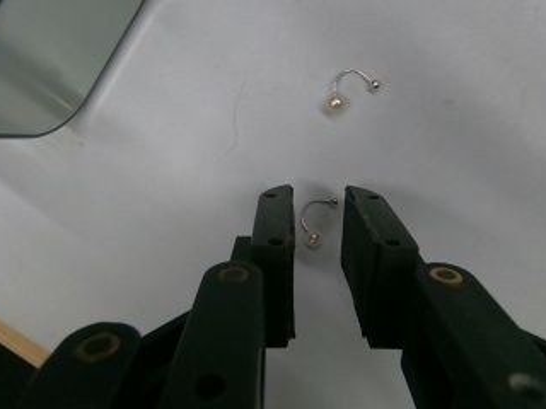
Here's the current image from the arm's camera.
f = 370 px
1. What distance separates the small pearl earring @ (313,241) from the camera?
4.6 in
2. Distance, the spot at pixel (147,46) to the small pearl earring @ (313,241)?
3.0 in
3. Report the depth value at the spot at pixel (147,46).
4.4 in
4. quick q: the spot at pixel (137,87) under 10 in from the cam? Reply YES or NO.
YES
5. How far is the spot at pixel (446,195) away from the spot at pixel (256,106)?
2.5 in
6. What's the distance from my viewpoint to the spot at pixel (446,195)?
4.4 in
7. depth from camera for the spot at pixel (140,183)
4.6 in
